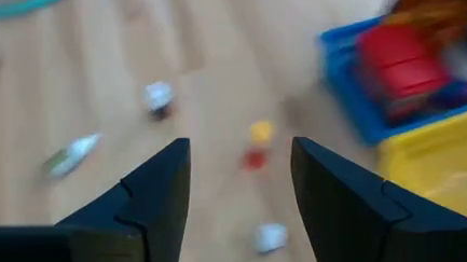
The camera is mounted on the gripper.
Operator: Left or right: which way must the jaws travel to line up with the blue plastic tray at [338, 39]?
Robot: Looks like right.
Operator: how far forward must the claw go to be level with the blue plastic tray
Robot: Approx. 23.1 cm.
